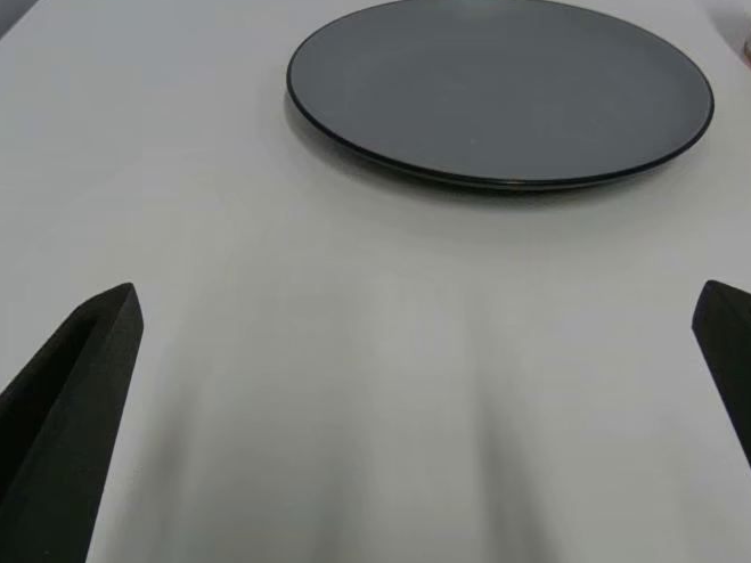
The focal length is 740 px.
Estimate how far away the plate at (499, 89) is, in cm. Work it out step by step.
Real span: about 22.4 cm
Edge pixels: (286, 72), (712, 114)
Span in pixels = sqrt((712 - 286)^2 + (114 - 72)^2) = 428 px
Distance from the camera = focal length * real span / span in pixels = 740 * 22.4 / 428 = 38.7 cm
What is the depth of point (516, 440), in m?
0.240
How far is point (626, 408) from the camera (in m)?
0.250
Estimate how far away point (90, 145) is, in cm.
37.4
